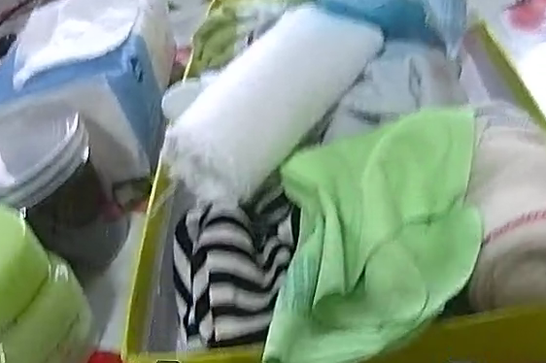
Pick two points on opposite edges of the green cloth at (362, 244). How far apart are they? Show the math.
Physical size ≈ 5.4 cm
Opposite edges: (298, 244), (480, 244)
Apparent size = 480 - 298 = 182 px
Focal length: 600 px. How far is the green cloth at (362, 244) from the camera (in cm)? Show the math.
Depth = focal length × physical size / apparent size = 600 × 5.4 / 182 = 17.8 cm
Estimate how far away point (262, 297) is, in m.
0.179
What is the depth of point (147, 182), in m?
0.281
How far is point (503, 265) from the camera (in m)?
0.162
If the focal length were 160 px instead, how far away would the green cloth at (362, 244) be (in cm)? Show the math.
Depth = focal length × physical size / apparent size = 160 × 5.4 / 182 = 4.7 cm
